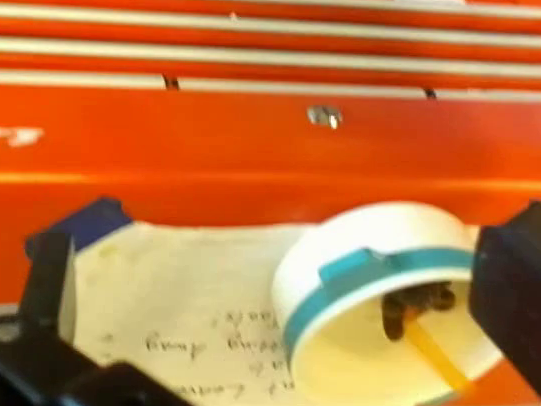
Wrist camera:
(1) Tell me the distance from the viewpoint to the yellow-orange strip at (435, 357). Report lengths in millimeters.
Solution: 476 mm
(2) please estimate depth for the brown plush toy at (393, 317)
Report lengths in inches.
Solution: 18.3 in
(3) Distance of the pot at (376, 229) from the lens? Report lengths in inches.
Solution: 16.7 in
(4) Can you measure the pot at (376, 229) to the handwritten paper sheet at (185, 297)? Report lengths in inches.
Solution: 4.6 in
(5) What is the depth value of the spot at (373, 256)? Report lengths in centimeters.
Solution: 41.3 cm
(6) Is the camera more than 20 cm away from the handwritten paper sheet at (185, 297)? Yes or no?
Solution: yes
